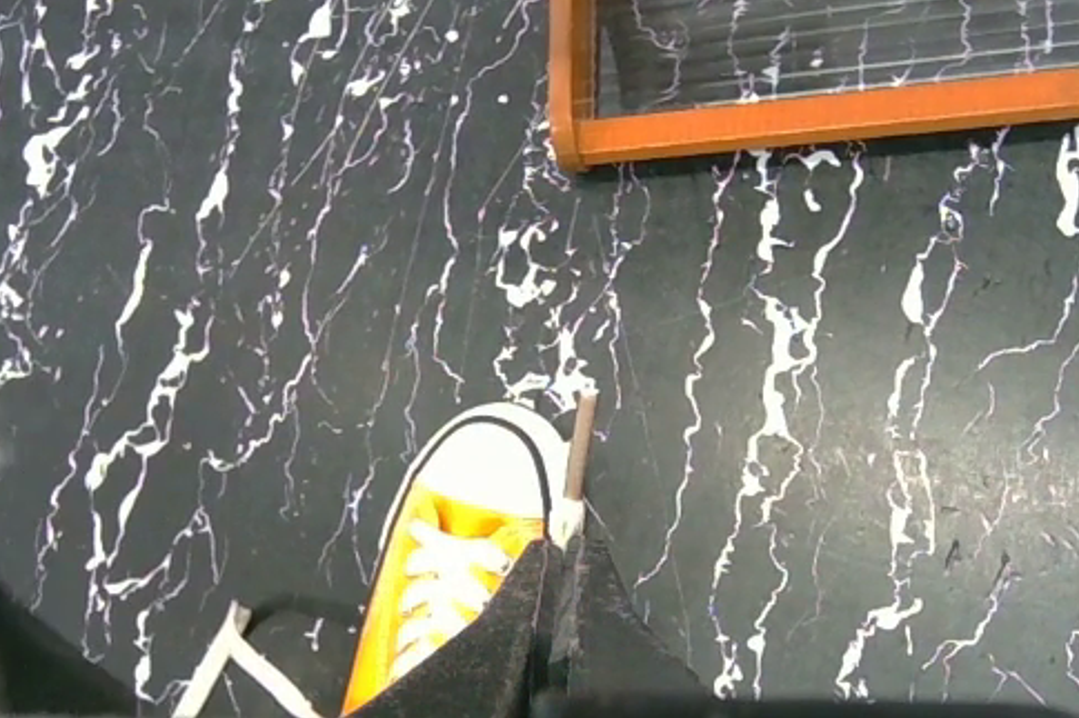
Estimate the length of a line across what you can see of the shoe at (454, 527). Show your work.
Real size ≈ 12.8 cm
Edges: (358, 639), (546, 422)
Apparent size = √((546 − 358)² + (639 − 422)²) = 287 px
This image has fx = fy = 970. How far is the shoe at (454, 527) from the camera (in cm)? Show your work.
Distance from the camera = focal length × real size / apparent size = 970 × 12.8 / 287 = 43.3 cm
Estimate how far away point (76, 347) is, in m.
0.533
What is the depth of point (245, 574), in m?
0.487
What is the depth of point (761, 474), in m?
0.429
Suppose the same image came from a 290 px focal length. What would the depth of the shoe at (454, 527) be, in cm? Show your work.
Distance from the camera = focal length × real size / apparent size = 290 × 12.8 / 287 = 12.9 cm
